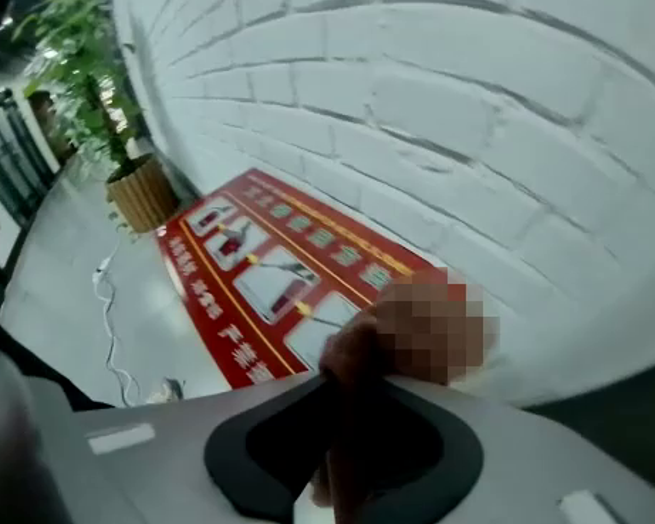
Taking depth into account, the reddish cloth at (344, 358) and the red box at (269, 277) are five inches apart.
Comparing the point at (233, 269) with the reddish cloth at (344, 358), the object at greater depth is the point at (233, 269).
The vector from the point at (229, 288) to the point at (233, 269) has a length of one inch.
The photo places the point at (229, 288) at a depth of eight inches.
The straight-line distance between the point at (247, 375) and the point at (426, 134) is ten inches.
